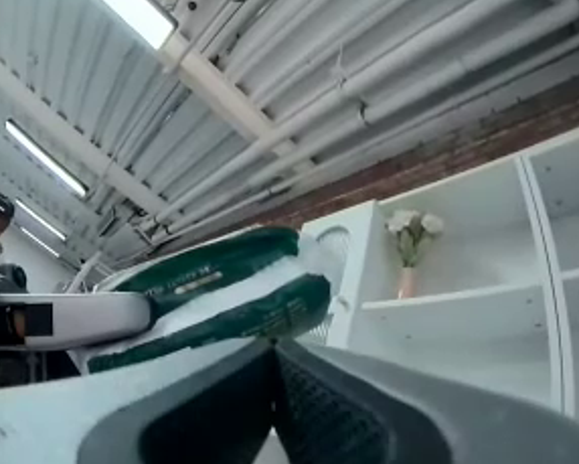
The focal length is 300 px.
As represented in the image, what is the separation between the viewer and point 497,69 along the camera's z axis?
973mm

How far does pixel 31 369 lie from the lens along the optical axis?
6.96 inches

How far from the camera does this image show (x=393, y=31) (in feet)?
4.240

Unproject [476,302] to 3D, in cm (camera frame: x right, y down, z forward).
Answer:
(35.8, 14.5, 54.6)

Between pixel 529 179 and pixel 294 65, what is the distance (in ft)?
4.770

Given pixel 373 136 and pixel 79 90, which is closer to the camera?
pixel 373 136

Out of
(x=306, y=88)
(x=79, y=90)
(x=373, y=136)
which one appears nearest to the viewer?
(x=373, y=136)

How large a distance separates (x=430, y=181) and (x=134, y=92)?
2.330 meters

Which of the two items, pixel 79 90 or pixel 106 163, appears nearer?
pixel 79 90

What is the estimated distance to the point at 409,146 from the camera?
1450mm

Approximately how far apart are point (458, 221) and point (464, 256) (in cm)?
10.4

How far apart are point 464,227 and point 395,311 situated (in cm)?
36.4

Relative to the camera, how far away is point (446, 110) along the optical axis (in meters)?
1.200

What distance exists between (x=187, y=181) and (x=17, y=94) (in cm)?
226.7

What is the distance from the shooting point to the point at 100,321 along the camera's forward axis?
0.164 m

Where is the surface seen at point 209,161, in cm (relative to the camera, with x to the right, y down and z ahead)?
(-73.3, -63.7, 267.5)

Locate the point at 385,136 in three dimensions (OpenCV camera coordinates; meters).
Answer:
(0.476, -0.455, 1.411)

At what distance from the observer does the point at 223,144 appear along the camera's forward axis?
242.5cm

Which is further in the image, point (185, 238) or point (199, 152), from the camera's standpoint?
point (185, 238)

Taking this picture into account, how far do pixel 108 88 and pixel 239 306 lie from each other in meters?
2.861

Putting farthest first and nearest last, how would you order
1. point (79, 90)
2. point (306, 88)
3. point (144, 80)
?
point (79, 90), point (144, 80), point (306, 88)

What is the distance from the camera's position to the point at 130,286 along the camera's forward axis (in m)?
0.192

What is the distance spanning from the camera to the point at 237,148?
7.894 ft
